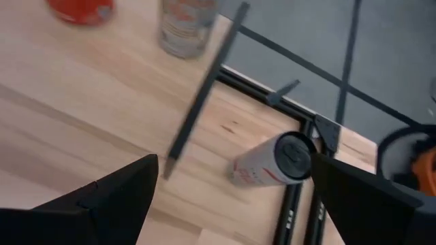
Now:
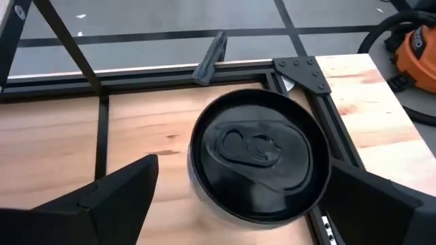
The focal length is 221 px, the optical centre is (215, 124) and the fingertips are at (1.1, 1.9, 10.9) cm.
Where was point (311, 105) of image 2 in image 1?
[321, 152]
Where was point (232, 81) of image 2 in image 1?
[285, 112]
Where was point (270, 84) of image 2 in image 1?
[305, 127]
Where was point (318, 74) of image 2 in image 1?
[336, 138]
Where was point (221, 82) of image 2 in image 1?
[278, 109]
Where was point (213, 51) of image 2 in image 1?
[286, 89]
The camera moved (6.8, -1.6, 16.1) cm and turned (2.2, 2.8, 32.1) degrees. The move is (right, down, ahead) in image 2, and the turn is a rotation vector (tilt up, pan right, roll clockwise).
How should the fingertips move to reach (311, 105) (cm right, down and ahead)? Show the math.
In image 1: (321, 152)
Lens distortion: small
Without the rotation = (321, 152) rotated by (-2.2, -2.8, -32.1) degrees = (310, 103)
Parallax in y = 103 - 105 = -2 px, too small to triangulate
Depth by eye ≈ 28.2 cm
Right of the camera = (x - centre x) × depth / focal length = (311 - 215) × 28.2 / 221 = 12.2 cm
Down from the camera = (y - centre y) × depth / focal length = (105 - 124) × 28.2 / 221 = -2.4 cm
Offset = (right, down, depth) - fingertips = (12.2, -2.4, 28.2) - (1.1, 1.9, 10.9) = (11.1, -4.3, 17.3) cm
If I closed now, would that point be between the fingertips? no
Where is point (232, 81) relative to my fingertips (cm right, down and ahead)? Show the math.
In image 1: (285, 112)
Lens distortion: small
Without the rotation = (285, 112) rotated by (-2.2, -2.8, -32.1) degrees = (259, 88)
Parallax in x = 259 - 232 = 27 px
Pixels from centre = 259 - 215 = 44 px
Depth = (focal length × move right - pixels from centre × move ahead) / parallax = (221 × 6.8 - 44 × 16.1) / 27 = (1502.8 - 708.4) / 27 = 794.4 / 27 = 29.4 cm
Right of the camera = (x - centre x) × depth / focal length = (232 - 215) × 29.4 / 221 = 2.3 cm
Down from the camera = (y - centre y) × depth / focal length = (81 - 124) × 29.4 / 221 = -5.7 cm
Offset = (right, down, depth) - fingertips = (2.3, -5.7, 29.4) - (1.1, 1.9, 10.9) = (1.2, -7.6, 18.5) cm
If I closed now, would that point be between the fingertips? no
